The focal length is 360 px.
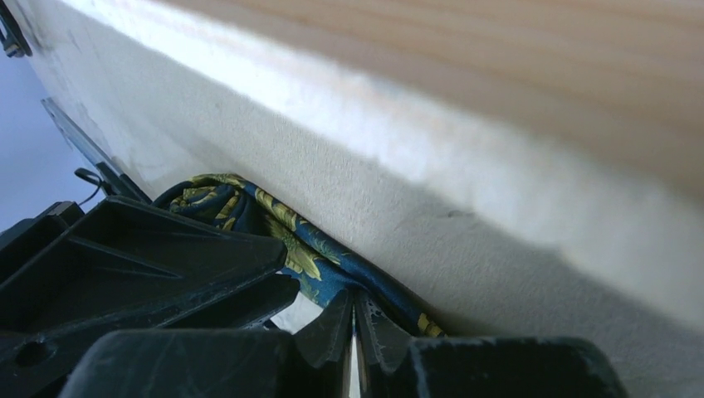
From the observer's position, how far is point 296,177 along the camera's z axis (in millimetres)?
143

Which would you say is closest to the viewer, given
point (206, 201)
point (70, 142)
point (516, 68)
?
point (516, 68)

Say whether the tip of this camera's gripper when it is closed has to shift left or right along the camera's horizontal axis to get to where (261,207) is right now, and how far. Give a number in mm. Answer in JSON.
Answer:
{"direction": "left", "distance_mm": 44}

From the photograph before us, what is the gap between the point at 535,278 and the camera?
0.285ft

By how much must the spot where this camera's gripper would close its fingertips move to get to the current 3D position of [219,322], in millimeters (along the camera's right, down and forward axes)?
(-55, 13, 1)

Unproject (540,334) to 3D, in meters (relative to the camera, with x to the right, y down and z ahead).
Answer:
(0.049, 0.035, 0.096)

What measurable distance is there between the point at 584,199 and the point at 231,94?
0.423ft

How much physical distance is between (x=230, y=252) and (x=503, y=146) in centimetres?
11.0

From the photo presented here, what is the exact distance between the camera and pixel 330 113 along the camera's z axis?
0.354ft

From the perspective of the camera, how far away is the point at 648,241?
2.55 inches

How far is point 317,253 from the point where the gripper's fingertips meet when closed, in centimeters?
2.3

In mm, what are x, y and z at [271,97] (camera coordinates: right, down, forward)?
(-30, -37, 126)

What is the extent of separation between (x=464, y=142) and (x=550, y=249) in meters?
0.031

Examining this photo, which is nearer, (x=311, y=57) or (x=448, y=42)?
(x=448, y=42)

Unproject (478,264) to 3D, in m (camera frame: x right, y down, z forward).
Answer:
(0.033, 0.016, 0.098)

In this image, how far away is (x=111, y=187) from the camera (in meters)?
0.477

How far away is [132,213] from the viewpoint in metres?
0.151

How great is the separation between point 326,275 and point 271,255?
0.025 metres

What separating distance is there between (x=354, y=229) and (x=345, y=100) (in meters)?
0.051

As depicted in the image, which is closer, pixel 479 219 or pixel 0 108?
pixel 479 219

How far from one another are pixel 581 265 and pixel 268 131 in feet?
0.366

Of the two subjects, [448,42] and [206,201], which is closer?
[448,42]

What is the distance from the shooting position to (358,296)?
0.131 metres

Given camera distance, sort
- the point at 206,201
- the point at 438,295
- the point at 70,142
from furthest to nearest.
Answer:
the point at 70,142, the point at 206,201, the point at 438,295

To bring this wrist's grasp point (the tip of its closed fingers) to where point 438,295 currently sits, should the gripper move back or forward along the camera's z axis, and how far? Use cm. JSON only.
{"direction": "back", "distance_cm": 2.7}

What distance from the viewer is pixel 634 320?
7.5cm

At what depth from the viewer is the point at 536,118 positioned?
6.7cm
